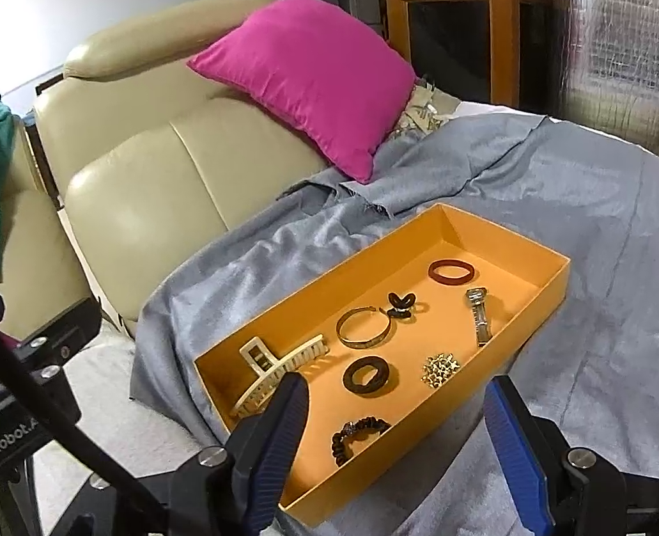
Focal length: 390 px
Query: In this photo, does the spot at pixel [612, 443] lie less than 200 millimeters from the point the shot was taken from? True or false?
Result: false
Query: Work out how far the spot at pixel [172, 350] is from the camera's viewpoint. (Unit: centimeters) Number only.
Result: 49.5
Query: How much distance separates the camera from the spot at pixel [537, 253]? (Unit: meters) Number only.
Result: 0.393
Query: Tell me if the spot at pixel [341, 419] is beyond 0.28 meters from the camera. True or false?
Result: true
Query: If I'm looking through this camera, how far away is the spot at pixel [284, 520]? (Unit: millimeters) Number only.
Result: 377
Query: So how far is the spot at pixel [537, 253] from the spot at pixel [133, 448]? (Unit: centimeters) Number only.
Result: 50.8
